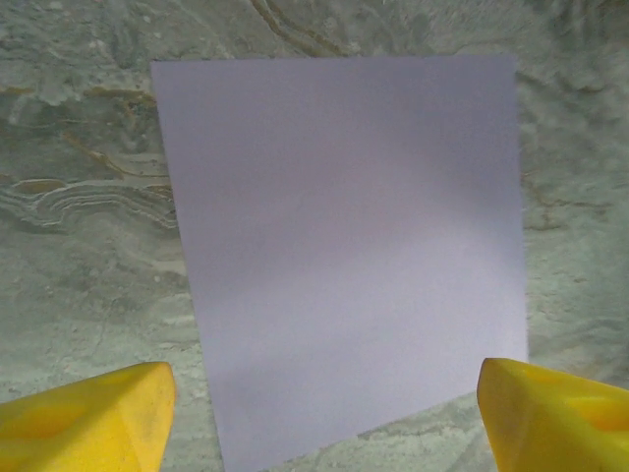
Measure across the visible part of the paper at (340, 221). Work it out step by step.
True size ≈ 19.7 cm
Endpoints: (333, 58), (351, 435)
Apparent size = √((351 − 333)² + (435 − 58)²) = 377 px
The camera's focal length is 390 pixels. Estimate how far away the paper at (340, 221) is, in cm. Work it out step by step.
Depth = focal length × true size / apparent size = 390 × 19.7 / 377 = 20.4 cm
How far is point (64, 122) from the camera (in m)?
0.150
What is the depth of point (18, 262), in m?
0.149
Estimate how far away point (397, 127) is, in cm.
20.0
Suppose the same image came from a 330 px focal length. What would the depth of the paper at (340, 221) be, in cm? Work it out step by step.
Depth = focal length × true size / apparent size = 330 × 19.7 / 377 = 17.2 cm
